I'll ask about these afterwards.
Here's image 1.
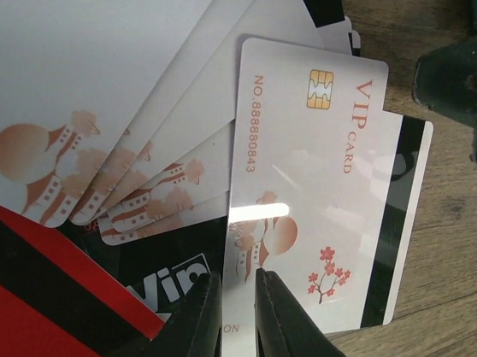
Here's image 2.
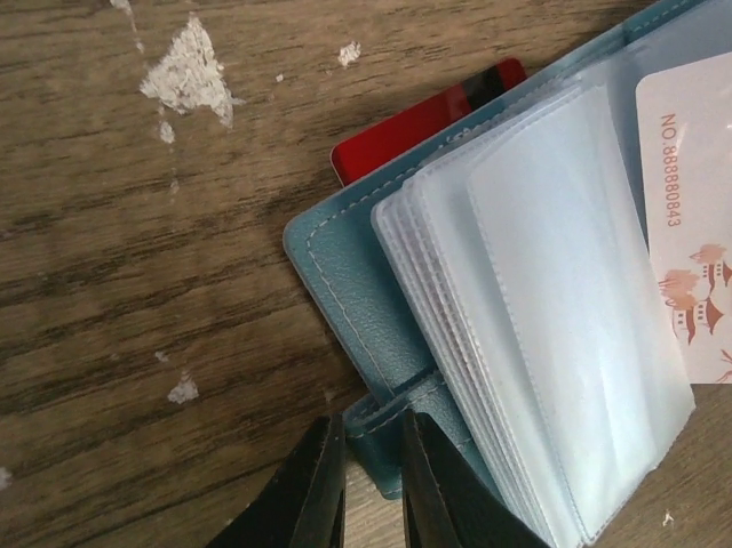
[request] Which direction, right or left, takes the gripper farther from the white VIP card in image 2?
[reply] left
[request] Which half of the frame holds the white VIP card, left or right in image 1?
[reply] left
